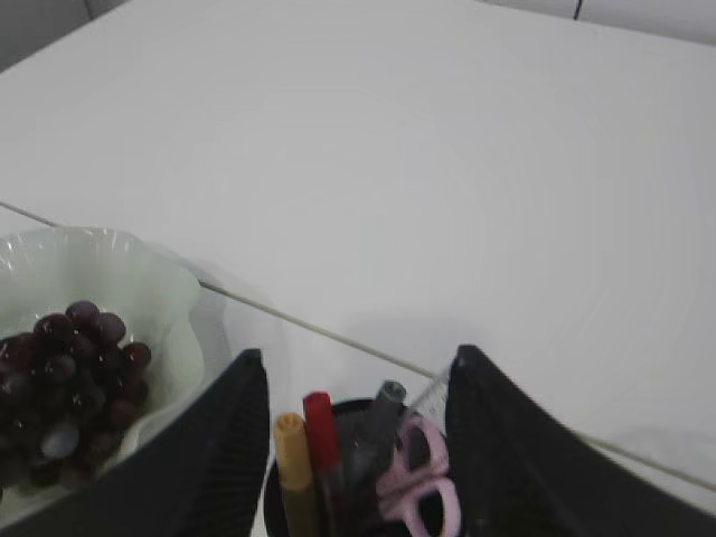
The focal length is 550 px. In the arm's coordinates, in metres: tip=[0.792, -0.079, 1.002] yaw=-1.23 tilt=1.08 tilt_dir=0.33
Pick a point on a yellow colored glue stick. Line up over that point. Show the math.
Yellow colored glue stick: at (293, 457)
Where the gripper would land: (349, 503)
Offset right in the picture: about -0.022 m
Offset up in the picture: about 0.012 m
Picture right, in the arm's axes = (cos(yaw), sin(yaw)) = (cos(-1.23), sin(-1.23)) = (0.334, -0.942)
Picture up, in the arm's axes = (-sin(yaw), cos(yaw)) = (0.942, 0.334)
Move = offset right * picture right + offset up * picture up = -0.022 * (0.334, -0.942) + 0.012 * (0.942, 0.334) = (0.004, 0.025) m
Target = tip + move = (0.792, -0.079) + (0.004, 0.025) = (0.796, -0.054) m
Length of the move = sqrt(0.004^2 + 0.025^2) = 0.025 m
Lined up to begin with (within 0.02 m)? 0.025 >= 0.02, so no
